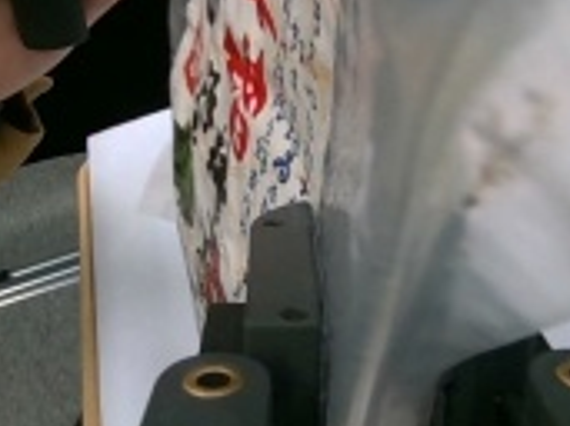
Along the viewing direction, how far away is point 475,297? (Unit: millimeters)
Roughly 76 mm from the viewpoint.
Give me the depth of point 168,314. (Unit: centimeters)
Point 168,314 sits about 35.2 cm away.
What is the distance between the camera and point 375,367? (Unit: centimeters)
About 7.7 cm.
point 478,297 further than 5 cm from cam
yep
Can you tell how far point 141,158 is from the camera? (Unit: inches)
Maybe 17.9 in.
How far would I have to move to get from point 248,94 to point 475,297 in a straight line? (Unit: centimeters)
About 10.2 cm, straight-line.
